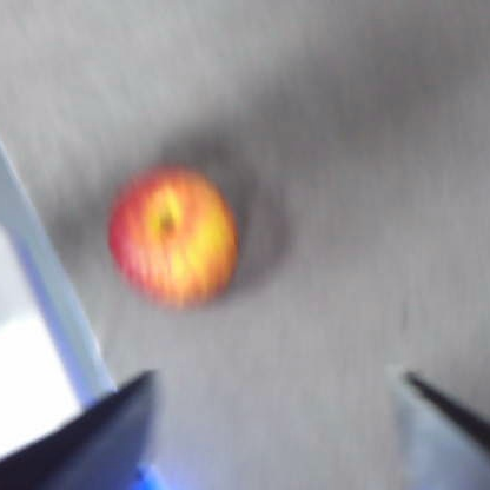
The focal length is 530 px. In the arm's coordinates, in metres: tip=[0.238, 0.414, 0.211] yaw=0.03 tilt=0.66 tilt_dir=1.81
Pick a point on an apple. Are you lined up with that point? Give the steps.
Apple: pixel (173, 236)
Where the gripper would land, going straight down: (326, 409)
Gap right in the picture: about -0.082 m
Gap up in the picture: about 0.093 m
Picture right, in the arm's axes = (cos(yaw), sin(yaw)) = (cos(0.03), sin(0.03)) = (1.000, 0.030)
Picture up, in the arm's axes = (-sin(yaw), cos(yaw)) = (-0.030, 1.000)
Move = gap right * picture right + gap up * picture up = -0.082 * (1.000, 0.030) + 0.093 * (-0.030, 1.000) = (-0.085, 0.091) m
Target = tip + move = (0.238, 0.414) + (-0.085, 0.091) = (0.153, 0.505) m
Length of the move = sqrt((-0.085)^2 + 0.091^2) = 0.125 m
Lined up (within 0.02 m)? 0.125 >= 0.02, so no
